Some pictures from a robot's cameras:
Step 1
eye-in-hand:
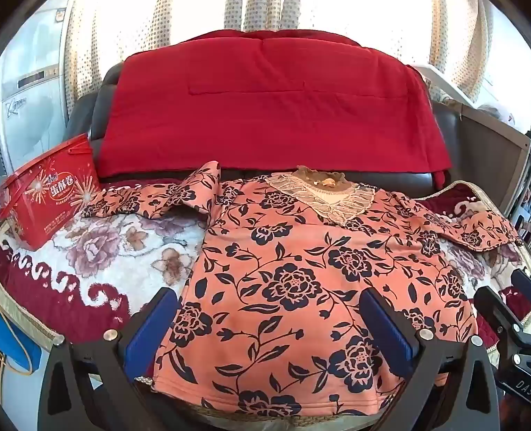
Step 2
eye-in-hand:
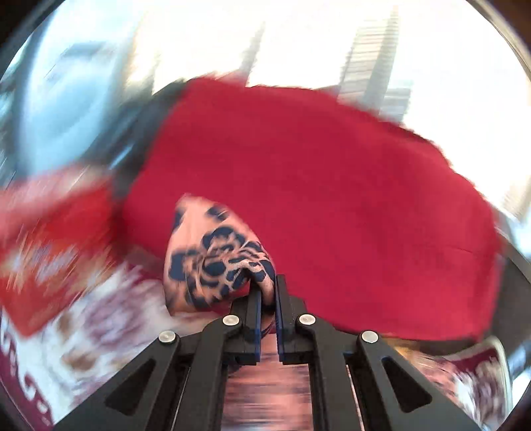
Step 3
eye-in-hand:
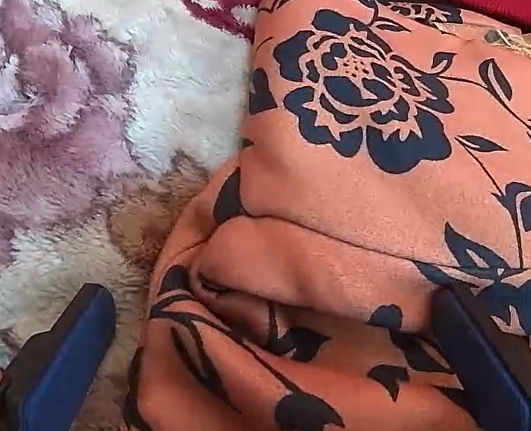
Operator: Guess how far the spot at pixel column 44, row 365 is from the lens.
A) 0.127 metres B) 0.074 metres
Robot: B
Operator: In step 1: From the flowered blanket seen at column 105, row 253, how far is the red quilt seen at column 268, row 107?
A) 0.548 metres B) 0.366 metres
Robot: A
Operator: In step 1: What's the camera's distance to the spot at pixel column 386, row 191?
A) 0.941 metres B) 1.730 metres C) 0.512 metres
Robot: C
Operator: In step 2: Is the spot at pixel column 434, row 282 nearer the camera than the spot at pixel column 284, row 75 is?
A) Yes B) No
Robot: A
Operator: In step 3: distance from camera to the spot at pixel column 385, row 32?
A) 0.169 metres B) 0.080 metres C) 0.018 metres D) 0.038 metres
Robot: A
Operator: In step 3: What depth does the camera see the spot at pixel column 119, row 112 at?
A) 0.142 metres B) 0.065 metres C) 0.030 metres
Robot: A
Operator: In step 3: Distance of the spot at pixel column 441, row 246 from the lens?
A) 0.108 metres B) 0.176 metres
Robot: A
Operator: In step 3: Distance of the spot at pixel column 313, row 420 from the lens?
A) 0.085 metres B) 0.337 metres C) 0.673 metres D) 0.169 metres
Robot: A
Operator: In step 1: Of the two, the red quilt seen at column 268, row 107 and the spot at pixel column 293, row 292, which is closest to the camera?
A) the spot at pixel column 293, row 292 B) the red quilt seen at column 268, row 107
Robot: A
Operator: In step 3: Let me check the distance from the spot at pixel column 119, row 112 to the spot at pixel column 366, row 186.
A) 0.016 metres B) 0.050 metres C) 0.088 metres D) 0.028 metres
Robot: C
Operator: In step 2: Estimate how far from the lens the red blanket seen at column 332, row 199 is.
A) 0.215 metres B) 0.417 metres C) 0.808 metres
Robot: B
